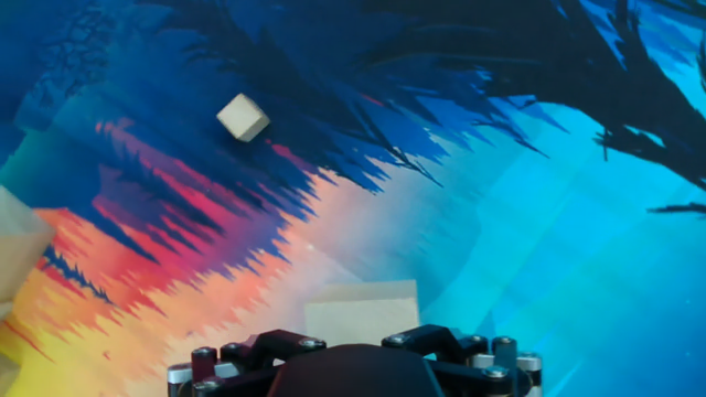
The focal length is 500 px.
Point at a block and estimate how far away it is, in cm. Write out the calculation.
Position in the image: (356, 313)
Edge pixels: (306, 317), (418, 311)
Apparent size = sqrt((418 - 306)^2 + (317 - 311)^2) = 112 px
Physical size: about 5.9 cm
Distance from the camera = focal length * physical size / apparent size = 500 * 5.9 / 112 = 26.3 cm
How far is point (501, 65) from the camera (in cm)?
30.8
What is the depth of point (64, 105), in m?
0.341
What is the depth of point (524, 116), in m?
0.307
